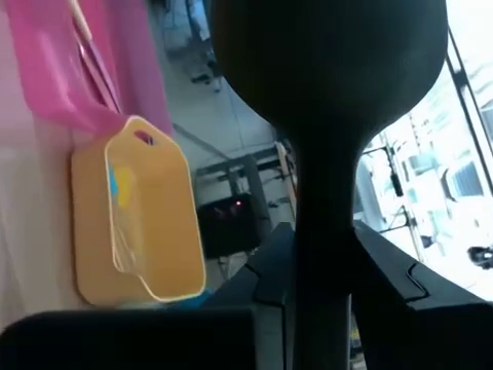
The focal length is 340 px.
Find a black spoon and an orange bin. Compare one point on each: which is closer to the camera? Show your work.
Black spoon: at (331, 62), depth ≈ 8.5 cm
Orange bin: at (139, 258), depth ≈ 43.0 cm
Compare the depths: 8.5 < 43.0
Closer to the camera: black spoon
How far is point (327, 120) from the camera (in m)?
0.088
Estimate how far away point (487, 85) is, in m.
3.296
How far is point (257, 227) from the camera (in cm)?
292.3
